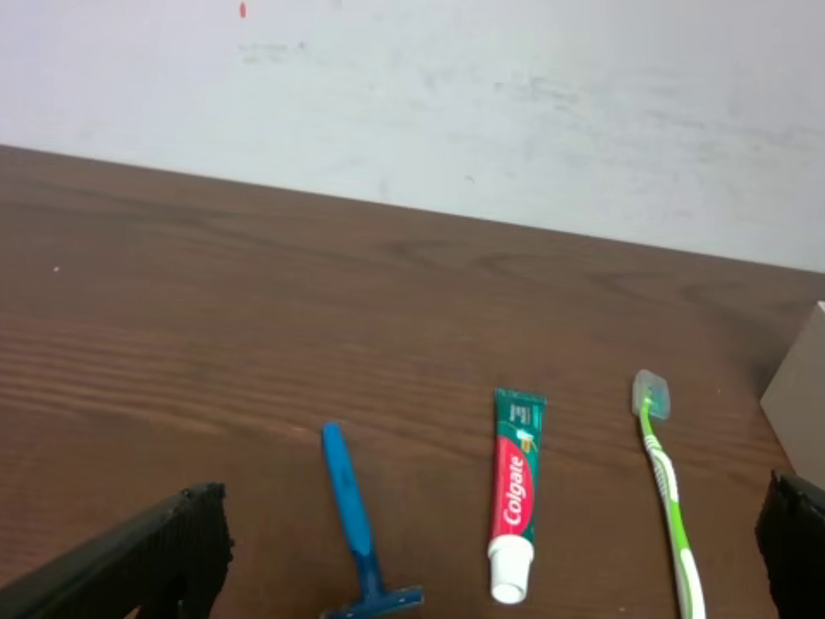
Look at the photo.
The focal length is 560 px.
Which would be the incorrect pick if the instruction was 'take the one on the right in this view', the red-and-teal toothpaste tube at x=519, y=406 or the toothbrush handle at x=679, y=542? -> the red-and-teal toothpaste tube
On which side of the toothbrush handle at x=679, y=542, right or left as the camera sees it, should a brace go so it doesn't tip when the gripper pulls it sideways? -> left
